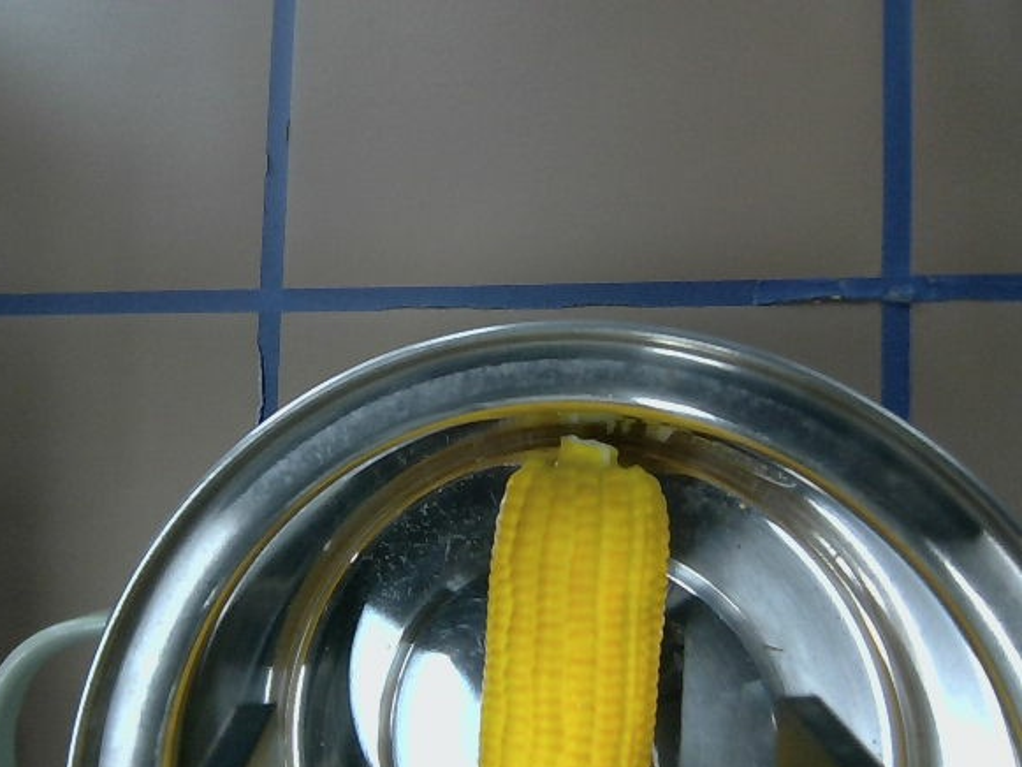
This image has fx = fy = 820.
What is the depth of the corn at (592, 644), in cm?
21.7
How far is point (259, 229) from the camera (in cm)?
33.9
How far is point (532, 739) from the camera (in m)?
0.213
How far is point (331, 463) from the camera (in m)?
0.200
